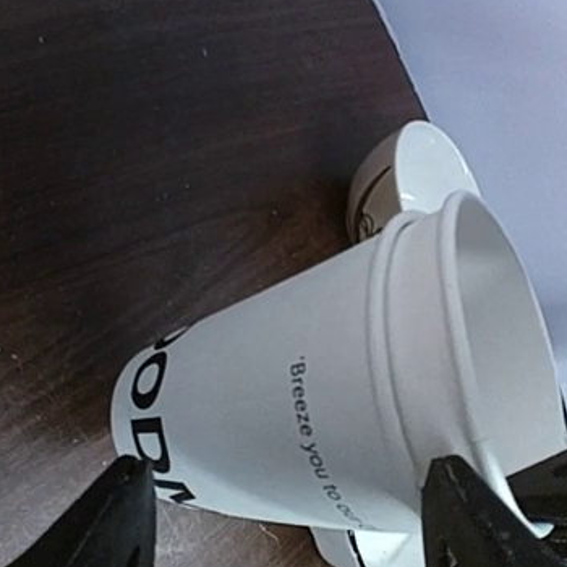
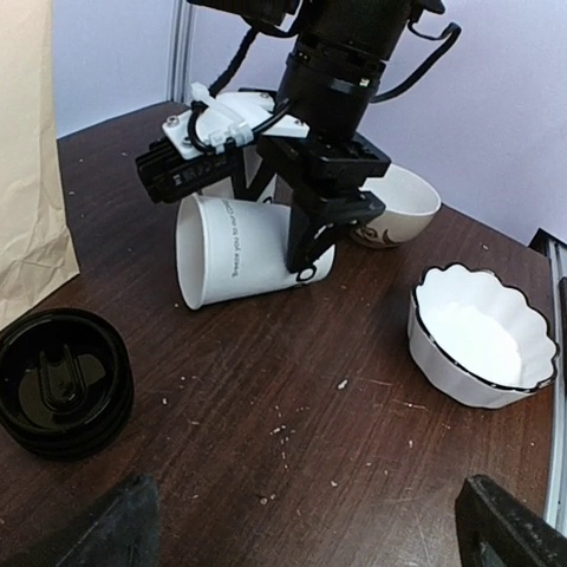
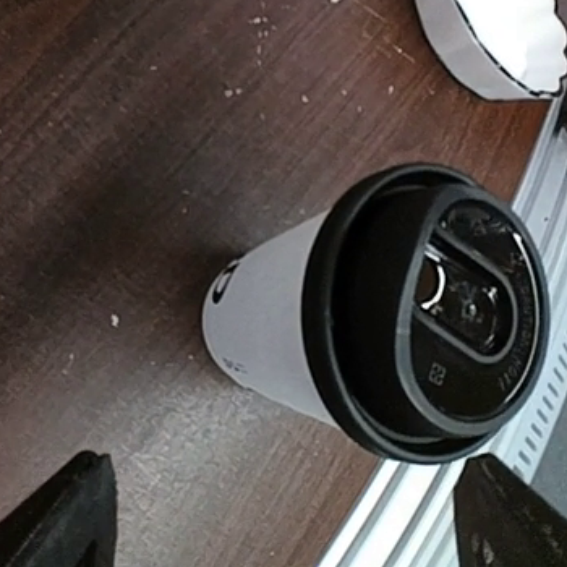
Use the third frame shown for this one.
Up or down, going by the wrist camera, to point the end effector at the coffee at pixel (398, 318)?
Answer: up
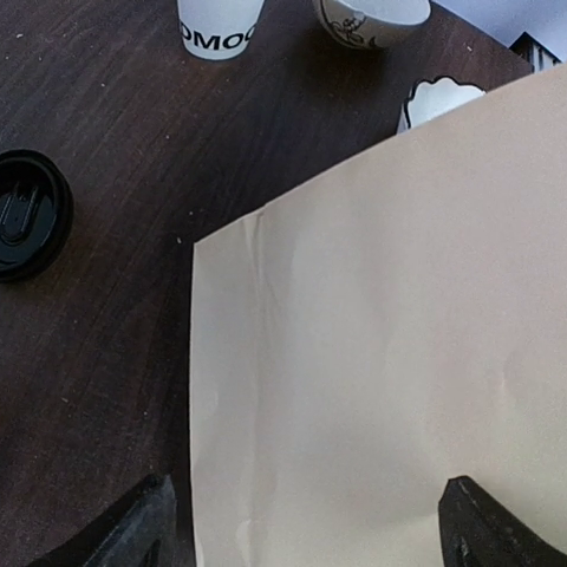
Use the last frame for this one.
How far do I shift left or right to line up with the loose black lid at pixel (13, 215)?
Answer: left: 20.2 cm
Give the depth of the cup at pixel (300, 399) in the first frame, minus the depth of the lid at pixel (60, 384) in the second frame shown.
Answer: -8.9 cm
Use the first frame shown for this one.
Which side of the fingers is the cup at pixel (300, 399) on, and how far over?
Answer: right: 0.2 cm
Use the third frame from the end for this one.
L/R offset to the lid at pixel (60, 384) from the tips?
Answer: left: 14.6 cm
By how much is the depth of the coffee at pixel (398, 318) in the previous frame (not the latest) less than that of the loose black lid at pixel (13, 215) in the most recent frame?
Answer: 9.8 cm
